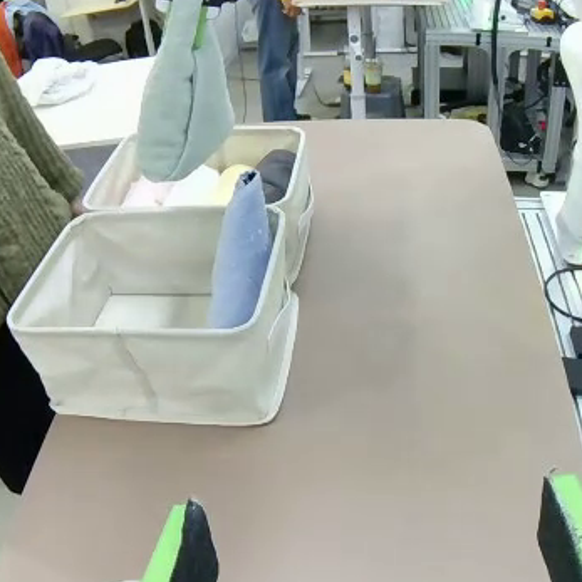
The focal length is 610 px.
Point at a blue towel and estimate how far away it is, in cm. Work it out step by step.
Location: (244, 247)
Opposite edges: (219, 247), (268, 257)
Size in pixels = √((268 - 219)² + (257 - 247)²) = 50 px
Physical size ≈ 5.5 cm
Distance = focal length · physical size / size in pixels = 610 · 5.5 / 50 = 67.1 cm
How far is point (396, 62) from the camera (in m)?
3.698
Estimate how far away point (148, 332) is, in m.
0.565
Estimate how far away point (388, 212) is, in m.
0.926
